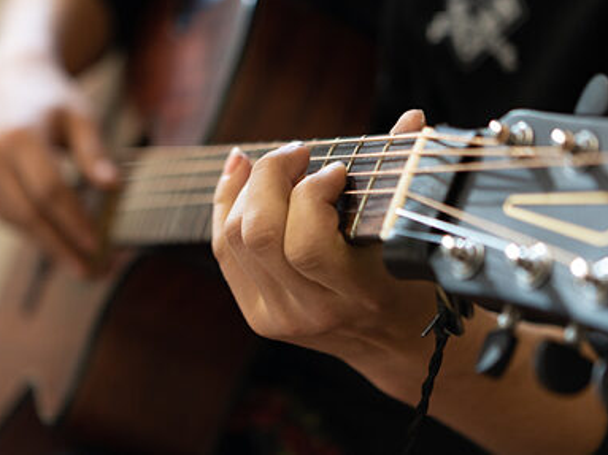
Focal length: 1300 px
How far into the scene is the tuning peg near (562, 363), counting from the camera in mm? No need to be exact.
459

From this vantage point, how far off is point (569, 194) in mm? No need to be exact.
440

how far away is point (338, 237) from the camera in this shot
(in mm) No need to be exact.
491

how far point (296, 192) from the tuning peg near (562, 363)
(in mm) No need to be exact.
119

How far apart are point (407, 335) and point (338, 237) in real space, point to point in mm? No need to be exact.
48

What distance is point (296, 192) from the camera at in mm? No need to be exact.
498

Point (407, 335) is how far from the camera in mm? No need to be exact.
503

